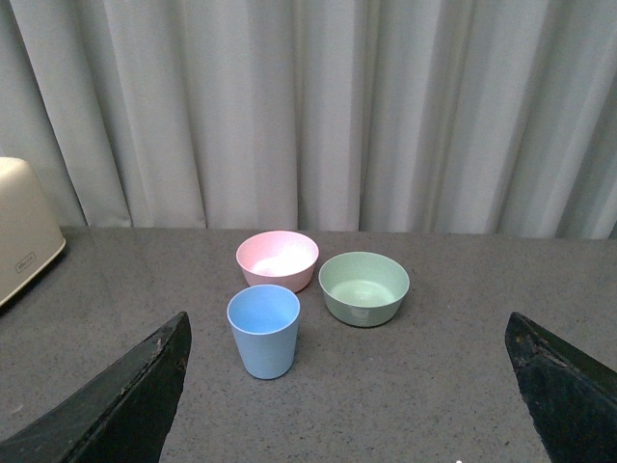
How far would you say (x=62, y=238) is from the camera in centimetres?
63.6

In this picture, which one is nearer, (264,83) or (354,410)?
(354,410)

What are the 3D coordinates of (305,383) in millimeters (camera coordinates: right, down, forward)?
(-4, 161, 419)

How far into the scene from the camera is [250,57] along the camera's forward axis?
1.819 ft

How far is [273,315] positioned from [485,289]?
322 mm

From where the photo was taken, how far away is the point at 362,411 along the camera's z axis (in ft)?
1.27

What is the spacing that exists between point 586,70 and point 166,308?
2.300 ft

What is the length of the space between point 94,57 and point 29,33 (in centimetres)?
8.1

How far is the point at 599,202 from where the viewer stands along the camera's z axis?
2.230 feet

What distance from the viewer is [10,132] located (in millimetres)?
621

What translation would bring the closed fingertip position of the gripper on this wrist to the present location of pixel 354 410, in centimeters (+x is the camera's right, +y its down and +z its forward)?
(3.8, 15.5, 28.9)

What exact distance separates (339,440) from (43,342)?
38.4 cm

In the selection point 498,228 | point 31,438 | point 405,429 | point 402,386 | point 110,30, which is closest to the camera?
point 31,438

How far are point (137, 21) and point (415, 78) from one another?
16.09 inches

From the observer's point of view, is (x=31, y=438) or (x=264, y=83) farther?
(x=264, y=83)

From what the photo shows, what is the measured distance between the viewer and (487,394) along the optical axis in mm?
406

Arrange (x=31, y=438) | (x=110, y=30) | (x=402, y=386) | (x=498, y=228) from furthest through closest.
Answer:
1. (x=498, y=228)
2. (x=110, y=30)
3. (x=402, y=386)
4. (x=31, y=438)

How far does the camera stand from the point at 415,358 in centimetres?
44.8

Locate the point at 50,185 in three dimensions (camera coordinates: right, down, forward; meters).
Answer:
(-0.461, -0.090, 0.678)

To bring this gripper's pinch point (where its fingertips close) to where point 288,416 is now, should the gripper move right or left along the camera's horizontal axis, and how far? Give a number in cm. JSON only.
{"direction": "left", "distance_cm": 2.8}

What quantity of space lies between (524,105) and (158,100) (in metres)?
0.56

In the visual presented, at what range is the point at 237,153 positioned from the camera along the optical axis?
0.64m

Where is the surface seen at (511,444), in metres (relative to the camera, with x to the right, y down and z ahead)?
(0.192, 0.197, 0.360)

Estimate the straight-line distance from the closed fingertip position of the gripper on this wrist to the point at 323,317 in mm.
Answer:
417

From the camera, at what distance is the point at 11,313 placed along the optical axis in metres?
0.53

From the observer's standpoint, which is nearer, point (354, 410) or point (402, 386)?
point (354, 410)

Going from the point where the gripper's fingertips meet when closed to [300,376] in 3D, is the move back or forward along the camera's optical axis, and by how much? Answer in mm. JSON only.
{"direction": "forward", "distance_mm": 326}
